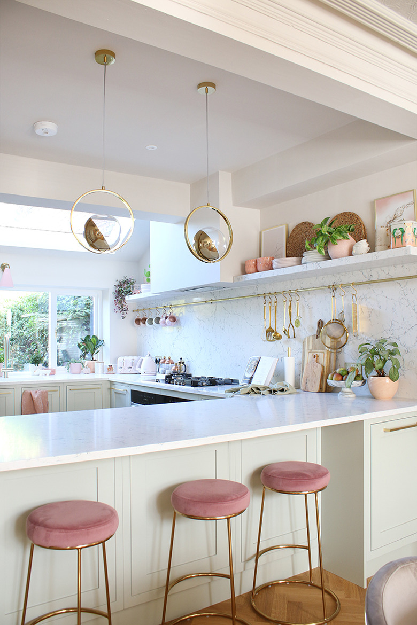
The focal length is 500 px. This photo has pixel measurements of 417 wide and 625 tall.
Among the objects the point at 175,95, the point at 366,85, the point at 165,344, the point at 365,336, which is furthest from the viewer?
the point at 165,344

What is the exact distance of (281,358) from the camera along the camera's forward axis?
3785 mm

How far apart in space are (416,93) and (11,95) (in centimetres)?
199

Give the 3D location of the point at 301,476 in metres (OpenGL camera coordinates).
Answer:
(0.40, -0.72, -2.17)

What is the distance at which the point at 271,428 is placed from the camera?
2.11m

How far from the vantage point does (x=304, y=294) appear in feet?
11.9

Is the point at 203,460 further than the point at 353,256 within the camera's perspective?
No

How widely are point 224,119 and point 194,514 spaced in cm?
213

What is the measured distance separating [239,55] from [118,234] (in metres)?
1.03

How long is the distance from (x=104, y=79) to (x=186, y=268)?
201cm

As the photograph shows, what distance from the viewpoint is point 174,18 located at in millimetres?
1531

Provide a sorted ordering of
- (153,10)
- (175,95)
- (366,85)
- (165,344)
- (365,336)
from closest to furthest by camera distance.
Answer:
1. (153,10)
2. (366,85)
3. (175,95)
4. (365,336)
5. (165,344)

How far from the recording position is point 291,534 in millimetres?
2576

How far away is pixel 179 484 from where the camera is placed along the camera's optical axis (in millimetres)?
2195

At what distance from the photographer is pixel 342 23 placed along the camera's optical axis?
1.93m

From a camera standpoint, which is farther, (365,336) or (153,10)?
(365,336)

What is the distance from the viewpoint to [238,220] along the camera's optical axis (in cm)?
391

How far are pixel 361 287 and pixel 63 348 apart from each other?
371 centimetres

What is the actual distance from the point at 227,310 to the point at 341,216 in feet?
4.60

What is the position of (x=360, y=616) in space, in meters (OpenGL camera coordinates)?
(0.67, -1.34, -2.20)

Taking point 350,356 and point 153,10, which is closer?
point 153,10

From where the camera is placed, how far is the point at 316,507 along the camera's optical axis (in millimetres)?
2264

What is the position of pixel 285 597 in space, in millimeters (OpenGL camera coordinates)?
(367, -1363, -2381)
